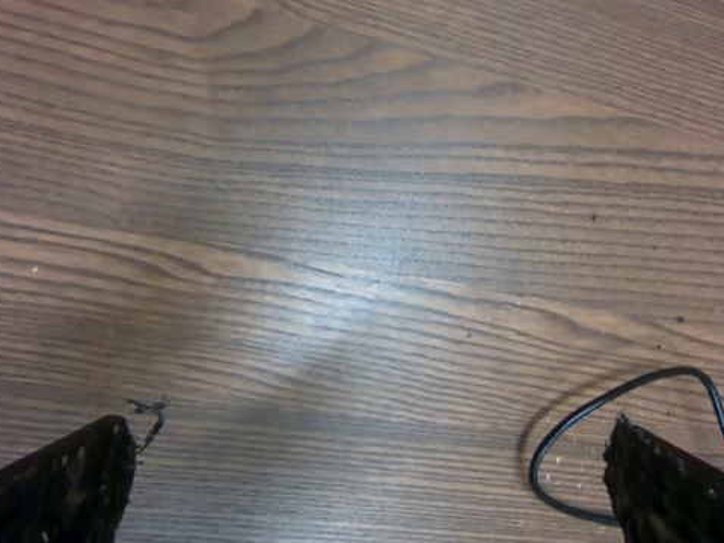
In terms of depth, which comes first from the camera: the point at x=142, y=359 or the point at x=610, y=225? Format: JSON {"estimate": "point at x=142, y=359"}
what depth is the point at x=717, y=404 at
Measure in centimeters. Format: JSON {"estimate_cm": 27.9}
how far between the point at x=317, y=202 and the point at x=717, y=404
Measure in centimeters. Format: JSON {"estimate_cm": 26.0}
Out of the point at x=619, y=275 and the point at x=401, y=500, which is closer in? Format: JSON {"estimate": "point at x=401, y=500"}
